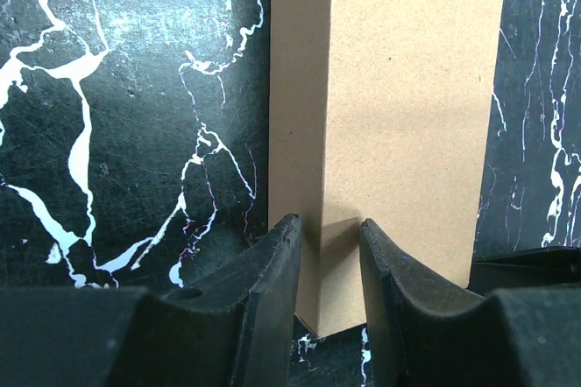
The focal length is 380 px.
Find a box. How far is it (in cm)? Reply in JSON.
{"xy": [386, 30], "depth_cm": 13.7}
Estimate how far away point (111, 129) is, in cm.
14.1
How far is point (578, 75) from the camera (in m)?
0.318
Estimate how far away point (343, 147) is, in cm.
13.7
